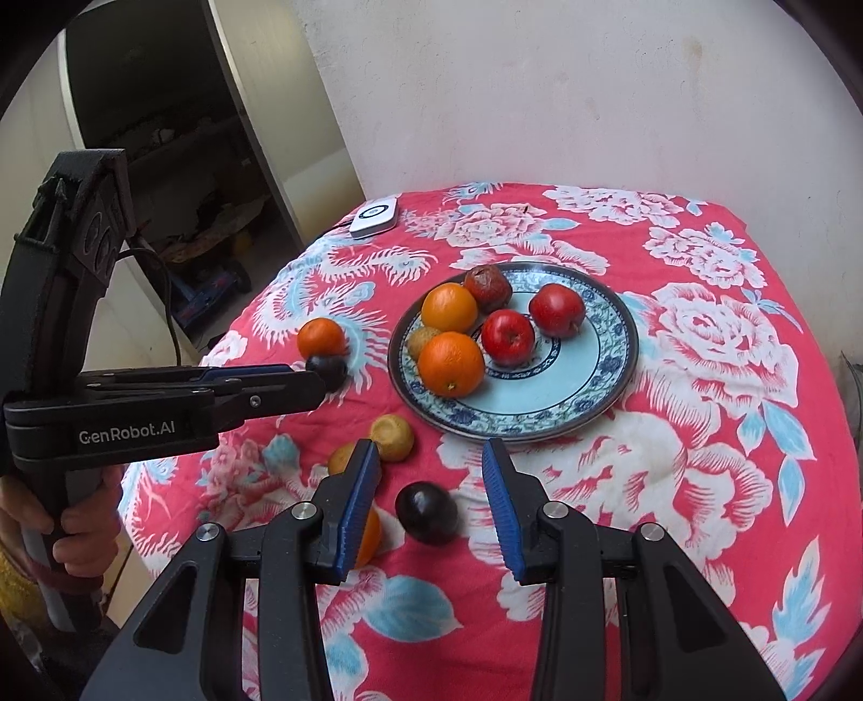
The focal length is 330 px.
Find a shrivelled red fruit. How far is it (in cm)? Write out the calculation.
Position in the image: (488, 289)
Edge pixels: (473, 297), (506, 277)
Apparent size = sqrt((506 - 473)^2 + (297 - 277)^2) = 39 px
Real size: about 2.5 cm
Distance = focal length * real size / apparent size = 330 * 2.5 / 39 = 21.2 cm
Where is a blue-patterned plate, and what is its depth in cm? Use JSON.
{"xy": [540, 426], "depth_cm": 14.8}
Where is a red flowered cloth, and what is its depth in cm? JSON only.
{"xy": [701, 351], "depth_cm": 15.5}
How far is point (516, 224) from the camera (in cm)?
32.0
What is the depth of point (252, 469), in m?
0.18
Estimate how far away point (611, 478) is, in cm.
12.8
